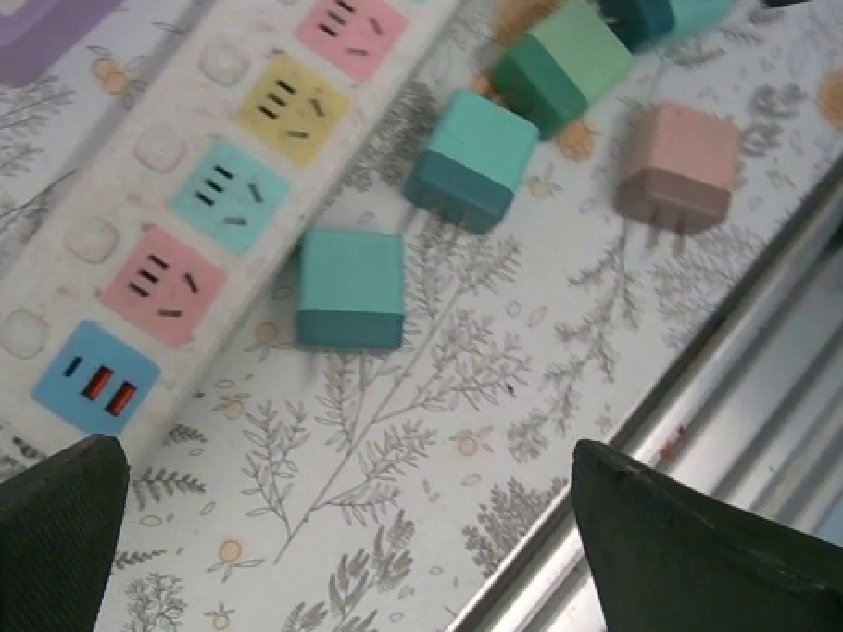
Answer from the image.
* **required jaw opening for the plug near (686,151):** 5 centimeters.
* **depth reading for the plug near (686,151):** 31 centimeters.
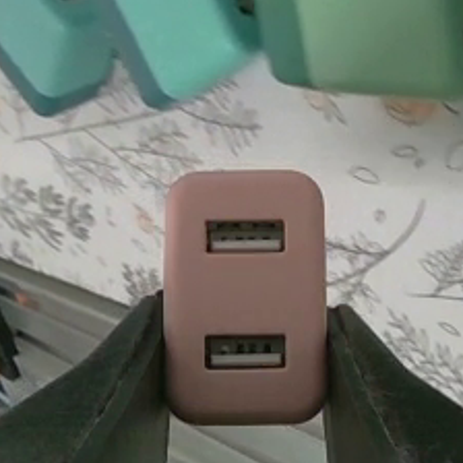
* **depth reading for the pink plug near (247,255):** 13 centimeters.
